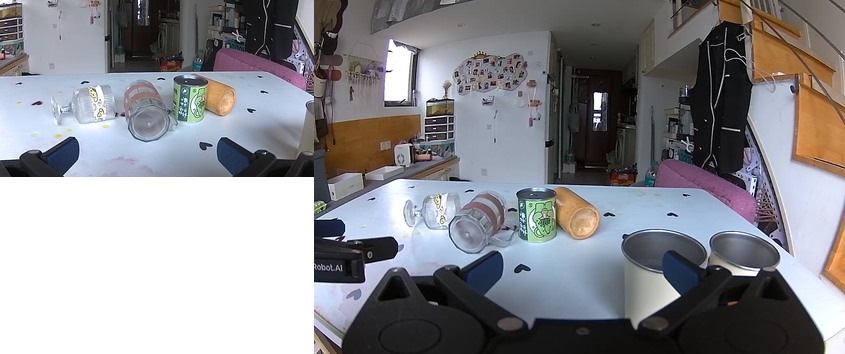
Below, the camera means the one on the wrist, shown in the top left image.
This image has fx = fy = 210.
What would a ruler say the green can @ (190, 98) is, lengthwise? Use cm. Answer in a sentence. The actual length of the green can @ (190, 98) is close to 10.2 cm.
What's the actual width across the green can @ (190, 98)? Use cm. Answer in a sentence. To grasp the green can @ (190, 98), the gripper must open about 6.6 cm.
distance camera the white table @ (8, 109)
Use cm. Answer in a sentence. The white table @ (8, 109) sits 43.8 cm from the camera.
